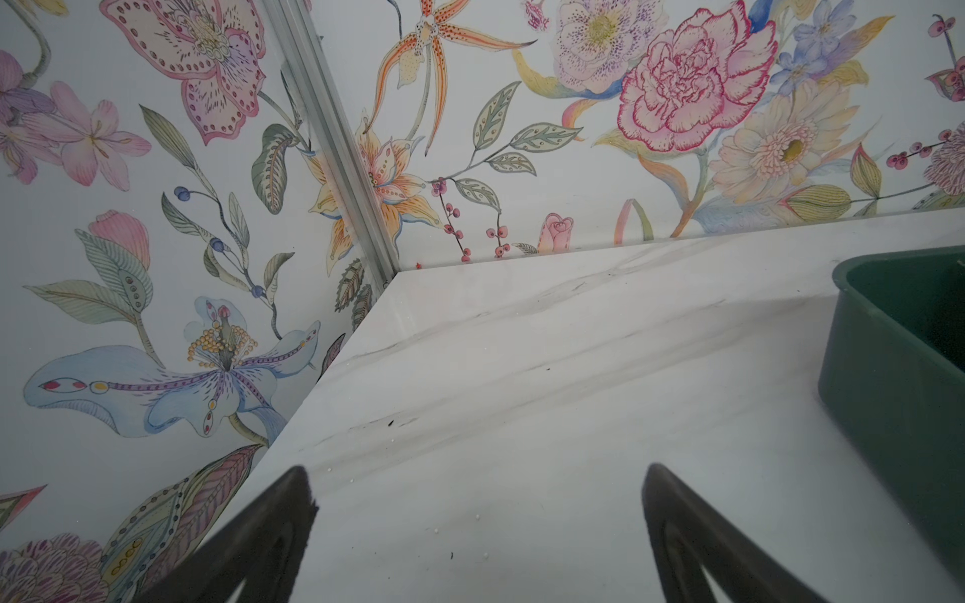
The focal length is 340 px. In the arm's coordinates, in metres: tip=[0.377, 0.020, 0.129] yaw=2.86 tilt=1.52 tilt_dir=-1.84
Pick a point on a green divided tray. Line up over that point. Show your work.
Green divided tray: pixel (879, 386)
Going straight down, the gripper lands: below the image
Error right in the image ≈ 0.190 m
Error up in the image ≈ 0.065 m
Image right, in the arm's axes = (cos(yaw), sin(yaw)) = (cos(2.86), sin(2.86)) = (-0.961, 0.278)
Image up, in the arm's axes = (-sin(yaw), cos(yaw)) = (-0.278, -0.961)
Move = error right × image right + error up × image up = 0.190 × (-0.961, 0.278) + 0.065 × (-0.278, -0.961) = (-0.201, -0.010) m
New position = tip + move = (0.377, 0.020) + (-0.201, -0.010) = (0.176, 0.010) m
Distance to move = √((-0.201)² + (-0.010)²) = 0.201 m
Lined up to begin with (within 0.02 m)? 0.201 ≥ 0.02, so no
